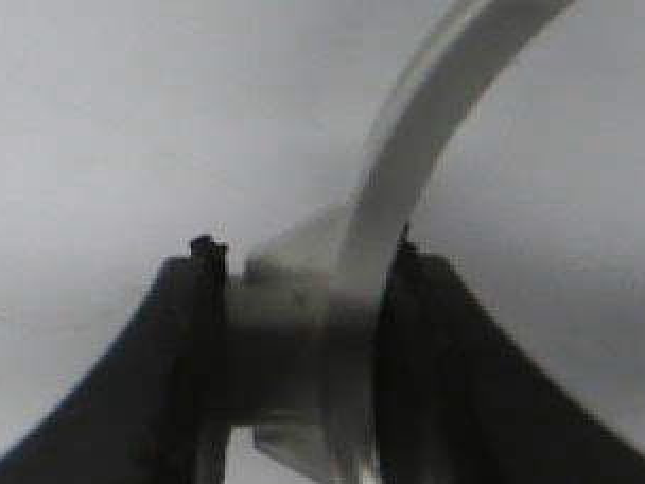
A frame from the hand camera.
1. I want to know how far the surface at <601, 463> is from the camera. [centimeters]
8.2 centimeters
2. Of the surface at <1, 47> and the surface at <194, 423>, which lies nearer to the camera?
the surface at <194, 423>
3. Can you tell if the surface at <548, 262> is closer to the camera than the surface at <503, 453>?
no
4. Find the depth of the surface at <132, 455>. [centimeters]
8.1 centimeters
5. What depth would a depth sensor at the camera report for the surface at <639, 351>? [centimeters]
21.2 centimeters
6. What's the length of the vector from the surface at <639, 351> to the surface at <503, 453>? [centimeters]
13.9 centimeters
